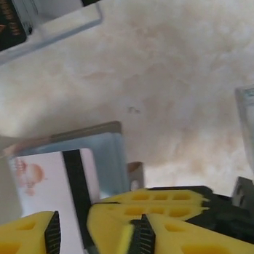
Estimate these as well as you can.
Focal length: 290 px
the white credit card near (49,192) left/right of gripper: left
